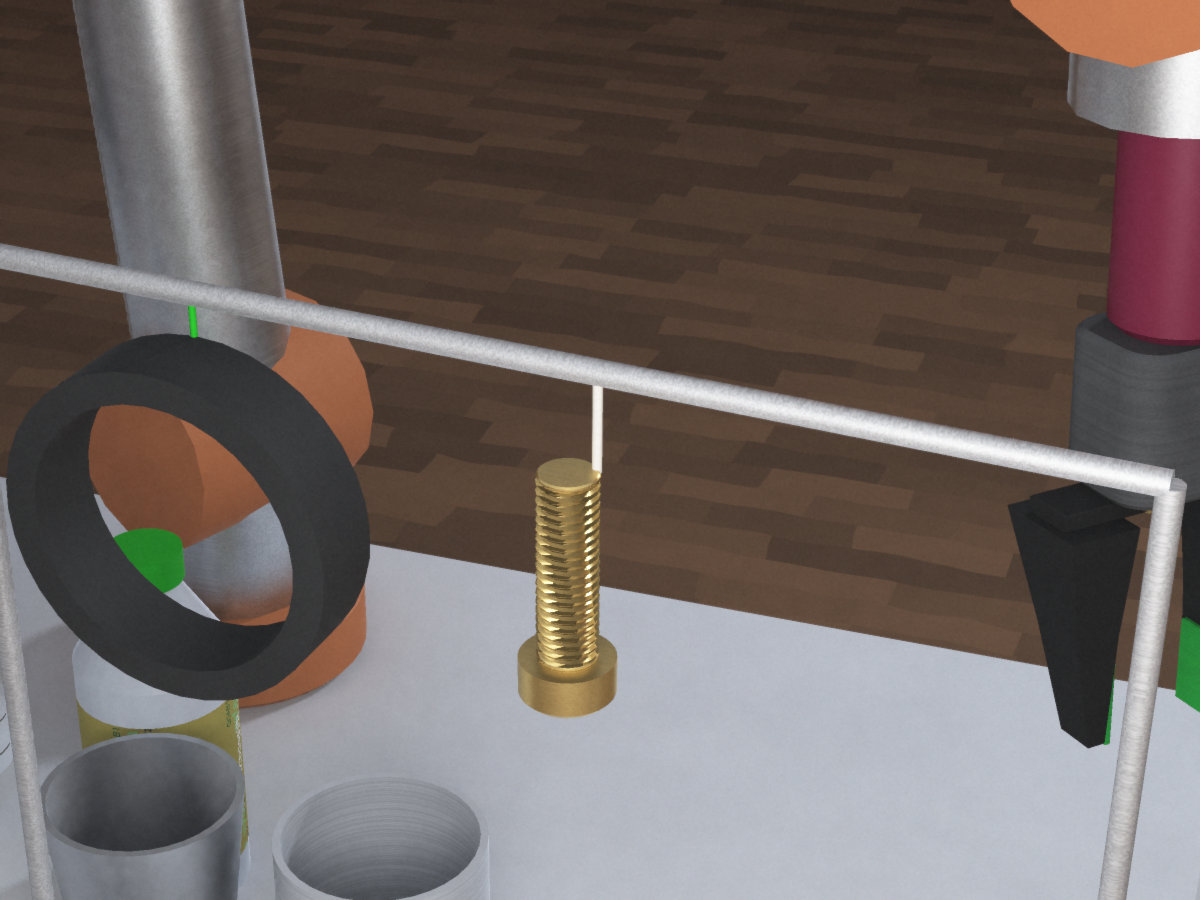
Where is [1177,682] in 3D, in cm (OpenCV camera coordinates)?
(19.3, 7.8, 77.7)

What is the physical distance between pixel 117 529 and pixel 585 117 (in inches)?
95.04

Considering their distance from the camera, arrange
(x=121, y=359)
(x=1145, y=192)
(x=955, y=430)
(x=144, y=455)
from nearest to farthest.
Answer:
1. (x=955, y=430)
2. (x=121, y=359)
3. (x=1145, y=192)
4. (x=144, y=455)

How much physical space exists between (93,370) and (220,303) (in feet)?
0.117

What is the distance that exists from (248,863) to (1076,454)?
55.7 centimetres

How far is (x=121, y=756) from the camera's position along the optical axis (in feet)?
2.930

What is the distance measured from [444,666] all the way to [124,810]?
23.9 centimetres

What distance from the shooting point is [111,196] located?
3.300ft

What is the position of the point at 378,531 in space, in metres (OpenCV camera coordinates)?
(-0.233, 0.086, 2.455)

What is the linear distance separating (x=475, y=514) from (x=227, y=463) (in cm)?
147.4

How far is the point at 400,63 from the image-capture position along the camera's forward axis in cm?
377.2

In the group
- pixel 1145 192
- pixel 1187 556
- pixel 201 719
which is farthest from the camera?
pixel 201 719

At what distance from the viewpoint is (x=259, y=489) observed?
1039 mm

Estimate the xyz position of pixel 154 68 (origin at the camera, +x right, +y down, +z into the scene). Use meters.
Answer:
(-0.185, -0.158, 0.968)

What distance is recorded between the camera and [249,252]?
3.325 ft

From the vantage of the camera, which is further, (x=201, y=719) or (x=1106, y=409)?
(x=201, y=719)

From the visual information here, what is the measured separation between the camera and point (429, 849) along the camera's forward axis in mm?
920

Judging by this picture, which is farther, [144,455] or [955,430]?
[144,455]

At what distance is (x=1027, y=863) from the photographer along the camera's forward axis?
983 millimetres

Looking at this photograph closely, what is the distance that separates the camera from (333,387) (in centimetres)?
105.6

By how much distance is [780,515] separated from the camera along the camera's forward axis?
2.493m

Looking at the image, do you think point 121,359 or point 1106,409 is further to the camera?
point 1106,409

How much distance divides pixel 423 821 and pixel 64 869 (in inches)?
5.62
